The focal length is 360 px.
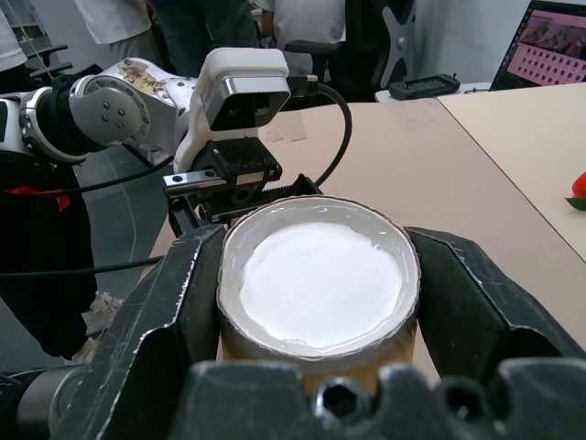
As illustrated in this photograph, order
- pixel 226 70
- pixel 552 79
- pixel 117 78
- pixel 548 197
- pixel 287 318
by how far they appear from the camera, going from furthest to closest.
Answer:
pixel 552 79
pixel 548 197
pixel 117 78
pixel 226 70
pixel 287 318

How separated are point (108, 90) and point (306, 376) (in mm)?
273

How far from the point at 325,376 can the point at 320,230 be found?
43 millimetres

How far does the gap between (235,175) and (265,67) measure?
6.4cm

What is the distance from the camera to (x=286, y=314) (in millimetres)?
86

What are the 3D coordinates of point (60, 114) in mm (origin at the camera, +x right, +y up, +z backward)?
(-187, 86, -293)

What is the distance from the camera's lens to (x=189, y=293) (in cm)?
6.6

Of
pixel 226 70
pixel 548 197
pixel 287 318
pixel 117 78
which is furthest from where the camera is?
pixel 548 197

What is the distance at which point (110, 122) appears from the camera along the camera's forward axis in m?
0.284

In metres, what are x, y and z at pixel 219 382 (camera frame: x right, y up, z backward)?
(-0.010, -0.024, -0.053)

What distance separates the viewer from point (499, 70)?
3.141 feet

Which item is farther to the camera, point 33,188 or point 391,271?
point 33,188

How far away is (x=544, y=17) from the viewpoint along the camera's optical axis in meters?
0.847

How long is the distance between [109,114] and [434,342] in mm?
285

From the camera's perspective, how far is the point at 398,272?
9.0cm

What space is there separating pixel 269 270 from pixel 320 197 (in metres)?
0.028

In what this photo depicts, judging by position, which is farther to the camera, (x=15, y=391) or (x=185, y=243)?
(x=15, y=391)

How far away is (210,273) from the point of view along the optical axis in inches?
3.35

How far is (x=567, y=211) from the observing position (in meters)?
0.368

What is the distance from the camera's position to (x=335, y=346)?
77 mm

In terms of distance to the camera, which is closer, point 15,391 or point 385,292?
point 385,292

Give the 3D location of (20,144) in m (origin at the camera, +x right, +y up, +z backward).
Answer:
(-0.230, 0.064, -0.306)

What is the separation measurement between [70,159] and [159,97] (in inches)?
4.85
